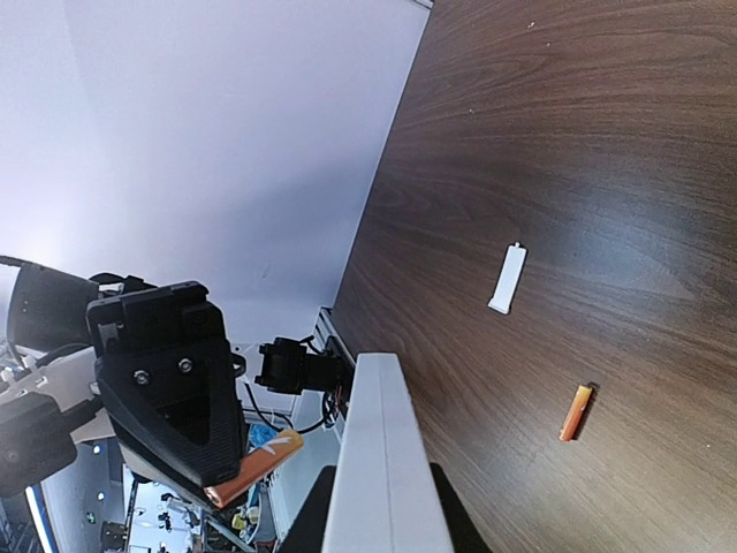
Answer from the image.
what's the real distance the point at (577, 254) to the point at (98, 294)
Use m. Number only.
0.35
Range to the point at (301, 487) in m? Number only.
0.72
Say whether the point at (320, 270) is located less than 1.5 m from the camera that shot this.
Yes.
